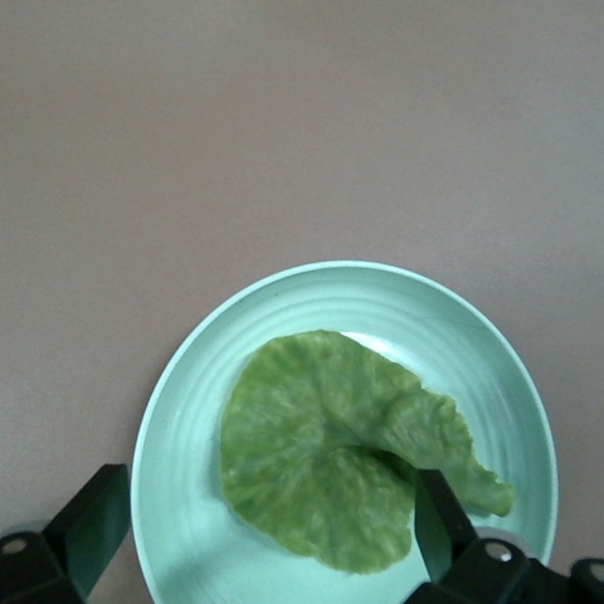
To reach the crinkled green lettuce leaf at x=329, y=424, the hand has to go right.
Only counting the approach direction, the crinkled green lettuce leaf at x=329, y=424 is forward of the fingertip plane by 2.6 inches.
